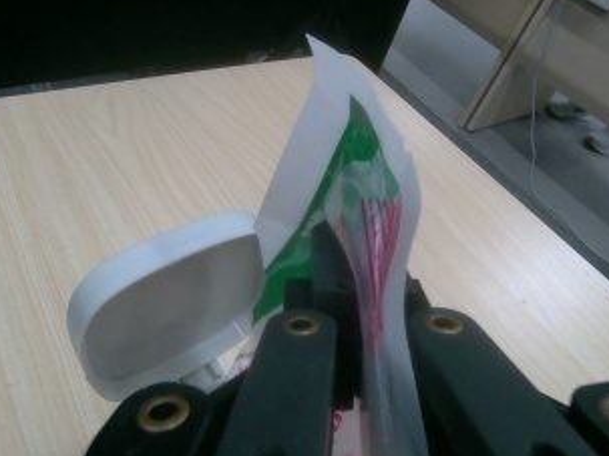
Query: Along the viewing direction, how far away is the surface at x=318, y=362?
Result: 6.2 centimetres
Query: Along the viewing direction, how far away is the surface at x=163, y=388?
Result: 6.1 centimetres
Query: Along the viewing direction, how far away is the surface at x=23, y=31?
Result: 62.3 centimetres
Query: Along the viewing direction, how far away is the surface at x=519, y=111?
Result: 179.7 centimetres
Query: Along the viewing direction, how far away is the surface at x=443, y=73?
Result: 201.1 centimetres
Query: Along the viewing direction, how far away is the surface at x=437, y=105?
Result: 180.3 centimetres
